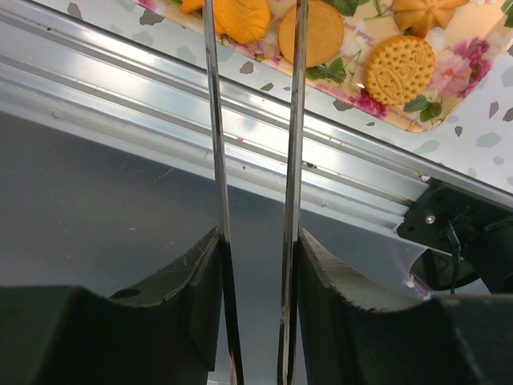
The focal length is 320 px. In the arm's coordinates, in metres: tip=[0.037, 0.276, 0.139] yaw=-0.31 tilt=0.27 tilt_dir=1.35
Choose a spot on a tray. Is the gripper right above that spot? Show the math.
Tray: pixel (478, 36)
Going straight down, the gripper lands at: (265, 125)
Gap right in the image ≈ 0.146 m
Gap up in the image ≈ 0.069 m
Image right, in the arm's axes = (cos(yaw), sin(yaw)) = (cos(-0.31), sin(-0.31)) = (0.952, -0.305)
Image up, in the arm's axes = (-sin(yaw), cos(yaw)) = (0.305, 0.952)
Move = gap right × image right + gap up × image up = 0.146 × (0.952, -0.305) + 0.069 × (0.305, 0.952) = (0.160, 0.021) m
Goal = tip + move = (0.037, 0.276) + (0.160, 0.021) = (0.197, 0.297) m
Length of the move = √(0.160² + 0.021²) = 0.161 m
Lined up (within 0.02 m)? 0.161 ≥ 0.02, so no
